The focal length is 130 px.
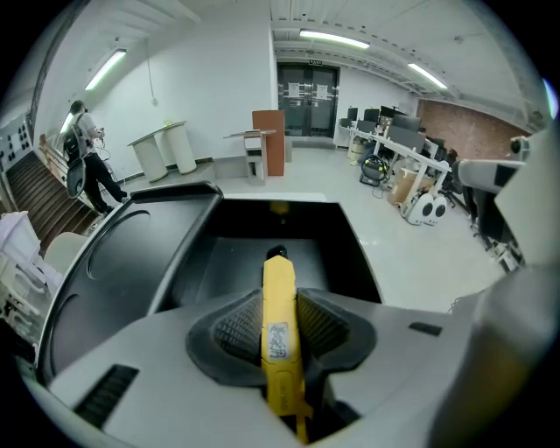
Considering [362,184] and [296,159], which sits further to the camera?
[296,159]

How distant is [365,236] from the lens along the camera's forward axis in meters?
1.199

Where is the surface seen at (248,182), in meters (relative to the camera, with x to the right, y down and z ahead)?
(-0.496, -0.674, 2.060)

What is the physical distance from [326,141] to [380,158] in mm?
2868

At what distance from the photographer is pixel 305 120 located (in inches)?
144.45

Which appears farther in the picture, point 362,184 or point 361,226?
point 362,184

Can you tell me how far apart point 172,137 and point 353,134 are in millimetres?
3915

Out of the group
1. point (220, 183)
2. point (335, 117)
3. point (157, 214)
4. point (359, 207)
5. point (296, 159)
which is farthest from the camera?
point (335, 117)

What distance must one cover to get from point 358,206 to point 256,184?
1485 millimetres

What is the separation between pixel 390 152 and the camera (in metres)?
2.301

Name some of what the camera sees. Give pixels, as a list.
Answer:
- open black box (350, 255)
- yellow utility knife (276, 271)

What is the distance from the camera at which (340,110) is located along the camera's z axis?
3.256m

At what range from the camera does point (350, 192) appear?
71.46 inches

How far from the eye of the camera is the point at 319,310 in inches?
3.29

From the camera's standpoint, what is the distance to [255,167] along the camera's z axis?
191.6 cm

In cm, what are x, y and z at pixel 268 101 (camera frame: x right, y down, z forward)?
(-16.1, -174.5, 146.8)

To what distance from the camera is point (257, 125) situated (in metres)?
1.662

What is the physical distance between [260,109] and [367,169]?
6.237ft
